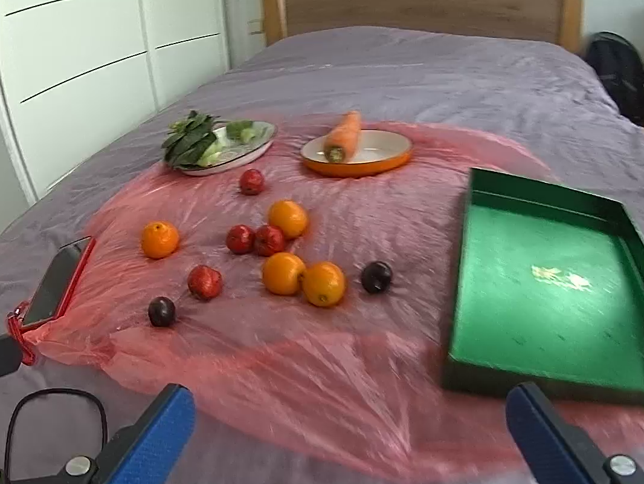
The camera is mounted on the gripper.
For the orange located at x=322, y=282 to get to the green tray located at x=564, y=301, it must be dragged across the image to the right.
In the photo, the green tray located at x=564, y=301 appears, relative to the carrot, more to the right.
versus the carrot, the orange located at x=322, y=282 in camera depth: closer
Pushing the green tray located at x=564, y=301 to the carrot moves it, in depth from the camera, farther
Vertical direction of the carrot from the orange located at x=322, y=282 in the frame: up
